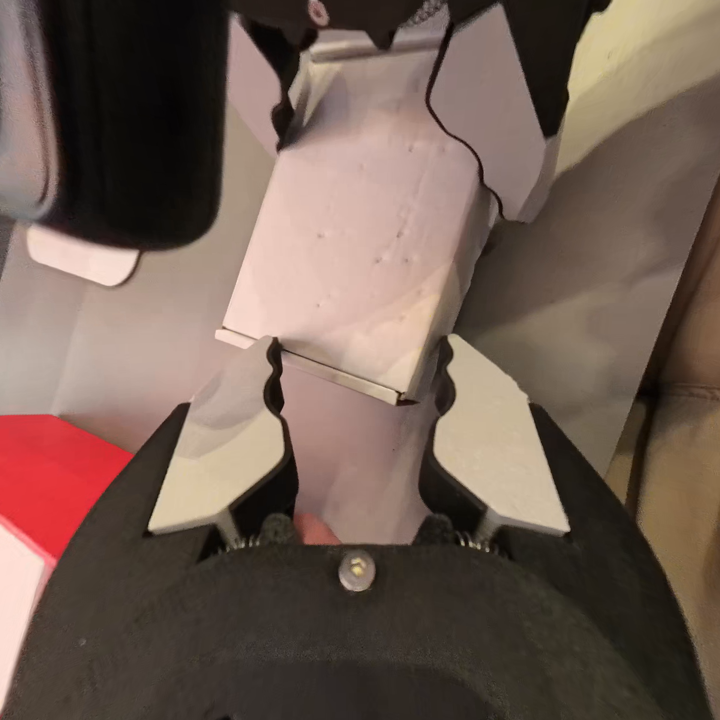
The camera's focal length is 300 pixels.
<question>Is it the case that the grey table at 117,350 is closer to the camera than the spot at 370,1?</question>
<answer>no</answer>
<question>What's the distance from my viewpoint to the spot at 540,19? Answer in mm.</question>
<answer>I'd estimate 68 mm.</answer>
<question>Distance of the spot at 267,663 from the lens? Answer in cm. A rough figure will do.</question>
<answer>It's about 4 cm away.</answer>
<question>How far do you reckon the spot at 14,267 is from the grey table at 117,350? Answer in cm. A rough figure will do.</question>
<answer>Straight line: 19 cm.</answer>
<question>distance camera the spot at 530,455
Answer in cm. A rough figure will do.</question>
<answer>7 cm, roughly.</answer>
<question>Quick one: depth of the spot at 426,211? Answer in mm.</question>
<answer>That's 125 mm.</answer>
